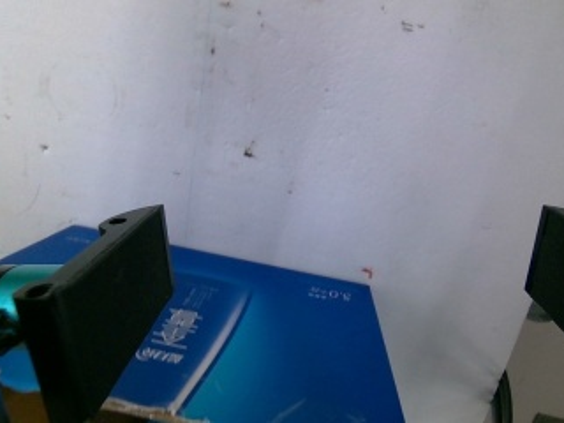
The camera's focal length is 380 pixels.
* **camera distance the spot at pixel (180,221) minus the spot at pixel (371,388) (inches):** 4.5
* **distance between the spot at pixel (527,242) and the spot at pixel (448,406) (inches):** 6.7
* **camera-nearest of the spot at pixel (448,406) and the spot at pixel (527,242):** spot at pixel (527,242)
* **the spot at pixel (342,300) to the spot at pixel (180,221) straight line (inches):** 5.6
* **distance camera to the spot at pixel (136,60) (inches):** 11.1
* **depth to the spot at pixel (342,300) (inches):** 11.0
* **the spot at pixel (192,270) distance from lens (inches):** 11.1
